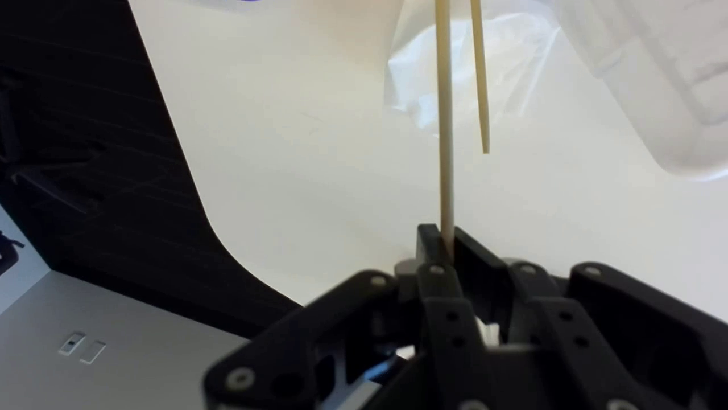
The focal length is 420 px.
What depth would a depth sensor at the camera report for the point at 261,26?
14.7 inches

How far off is the point at 510,160 from the point at 540,350?
12.5 inches

Say the depth of the point at 540,350.
3.6 inches

Quick one: depth of the point at 272,164?
19.0 inches

Quick one: the point at 56,220 nearer the lens than the point at 510,160?
no

Quick one: the point at 350,215 or the point at 707,144, which is farther out from the camera?
the point at 350,215

In three-dimensional space, how far apart are the point at 707,144 and the point at 272,164?
15.5 inches

What is the direct line distance between the point at 350,215 and the point at 261,26?
8.9 inches

